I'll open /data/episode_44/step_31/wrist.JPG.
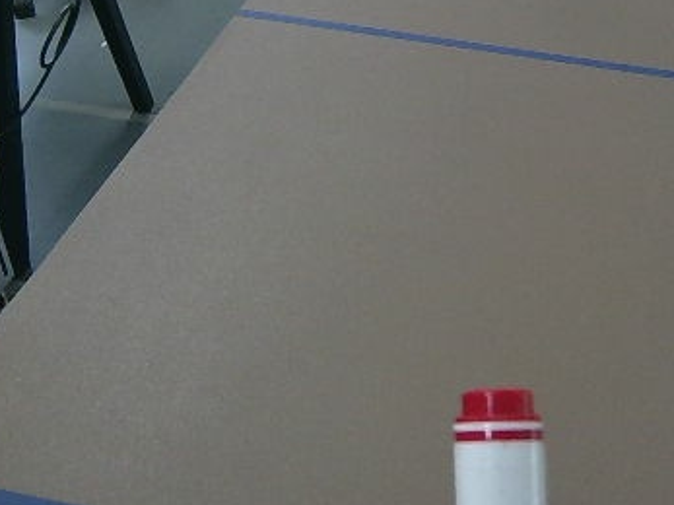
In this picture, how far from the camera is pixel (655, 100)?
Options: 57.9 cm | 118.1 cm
57.9 cm

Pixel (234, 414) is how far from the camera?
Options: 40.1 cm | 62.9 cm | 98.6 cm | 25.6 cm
40.1 cm

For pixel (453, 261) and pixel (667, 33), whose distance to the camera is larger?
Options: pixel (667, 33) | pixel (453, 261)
pixel (667, 33)

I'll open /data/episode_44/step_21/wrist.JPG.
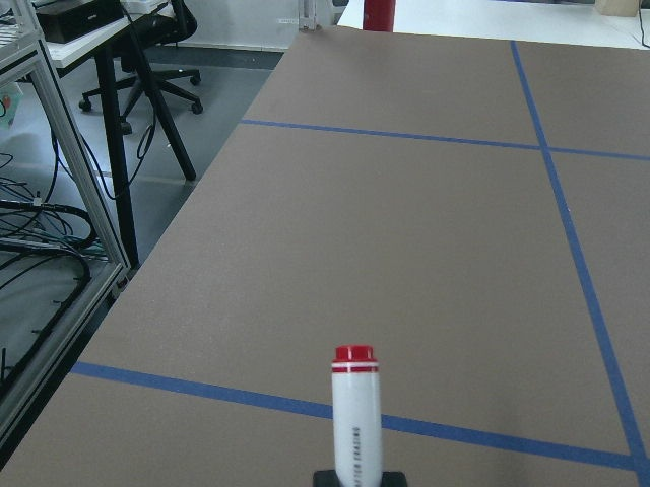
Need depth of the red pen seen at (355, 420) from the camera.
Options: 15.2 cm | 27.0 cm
15.2 cm

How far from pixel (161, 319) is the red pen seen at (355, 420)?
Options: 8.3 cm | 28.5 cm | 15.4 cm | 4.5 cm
28.5 cm

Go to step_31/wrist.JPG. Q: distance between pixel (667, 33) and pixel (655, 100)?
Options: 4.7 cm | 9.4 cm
9.4 cm

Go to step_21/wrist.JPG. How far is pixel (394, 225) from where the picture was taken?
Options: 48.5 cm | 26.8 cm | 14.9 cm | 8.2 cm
48.5 cm

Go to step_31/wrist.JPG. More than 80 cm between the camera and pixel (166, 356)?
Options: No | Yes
No

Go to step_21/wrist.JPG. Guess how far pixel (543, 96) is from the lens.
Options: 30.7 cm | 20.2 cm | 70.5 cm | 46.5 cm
70.5 cm

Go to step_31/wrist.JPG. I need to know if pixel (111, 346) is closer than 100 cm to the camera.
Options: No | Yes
Yes

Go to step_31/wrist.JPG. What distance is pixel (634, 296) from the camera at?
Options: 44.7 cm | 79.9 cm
44.7 cm

